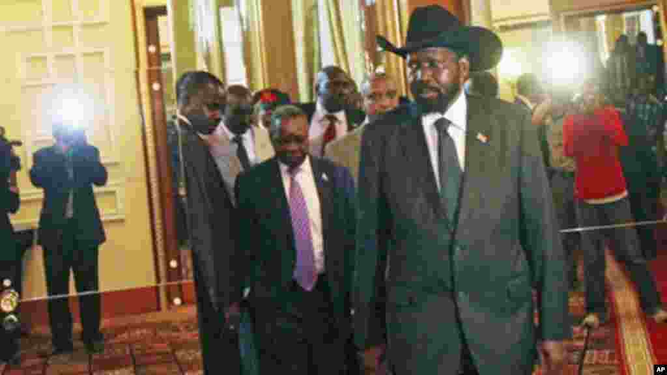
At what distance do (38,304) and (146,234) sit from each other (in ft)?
1.77

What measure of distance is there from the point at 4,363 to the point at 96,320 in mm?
447

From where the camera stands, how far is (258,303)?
14.5 feet

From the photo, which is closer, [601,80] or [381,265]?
[381,265]

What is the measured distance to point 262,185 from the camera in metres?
4.51

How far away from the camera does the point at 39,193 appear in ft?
15.9

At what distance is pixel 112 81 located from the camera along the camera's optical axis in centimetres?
496

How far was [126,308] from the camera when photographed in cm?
496

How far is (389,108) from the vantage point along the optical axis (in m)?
5.14

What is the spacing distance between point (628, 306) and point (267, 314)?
2071 mm

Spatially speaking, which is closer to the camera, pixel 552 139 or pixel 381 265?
pixel 381 265

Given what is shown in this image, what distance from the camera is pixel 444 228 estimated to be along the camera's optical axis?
311 cm

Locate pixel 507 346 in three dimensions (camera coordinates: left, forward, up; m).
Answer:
(-0.47, 3.10, -0.43)

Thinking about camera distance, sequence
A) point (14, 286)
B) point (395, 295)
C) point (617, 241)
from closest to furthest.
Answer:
point (395, 295), point (14, 286), point (617, 241)

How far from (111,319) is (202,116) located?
0.97 m

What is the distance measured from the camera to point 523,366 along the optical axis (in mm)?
3137

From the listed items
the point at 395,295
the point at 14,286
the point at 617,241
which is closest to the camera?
the point at 395,295

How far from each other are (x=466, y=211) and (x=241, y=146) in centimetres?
200

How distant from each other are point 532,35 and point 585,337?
5.19ft

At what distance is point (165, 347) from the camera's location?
17.3ft

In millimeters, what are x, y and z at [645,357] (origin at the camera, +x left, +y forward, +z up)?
(-1432, 5234, -780)

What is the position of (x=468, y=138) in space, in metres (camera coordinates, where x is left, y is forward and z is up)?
(-0.38, 3.18, 0.14)

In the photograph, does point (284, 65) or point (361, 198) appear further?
point (284, 65)
